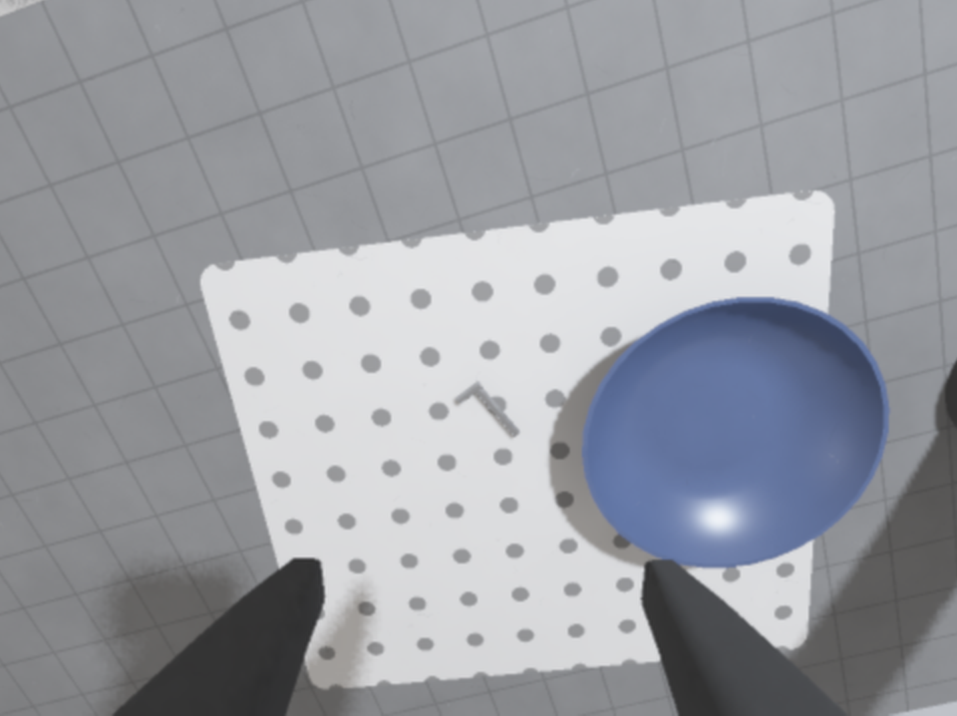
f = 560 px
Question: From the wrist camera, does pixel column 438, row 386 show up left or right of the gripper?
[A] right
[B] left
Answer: B

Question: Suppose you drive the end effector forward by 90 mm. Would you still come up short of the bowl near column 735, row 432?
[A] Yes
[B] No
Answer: A

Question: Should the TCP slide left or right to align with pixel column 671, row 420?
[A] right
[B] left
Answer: A

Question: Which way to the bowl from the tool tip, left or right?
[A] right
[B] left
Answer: A

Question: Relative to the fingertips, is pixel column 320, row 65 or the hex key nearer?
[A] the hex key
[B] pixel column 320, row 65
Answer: A

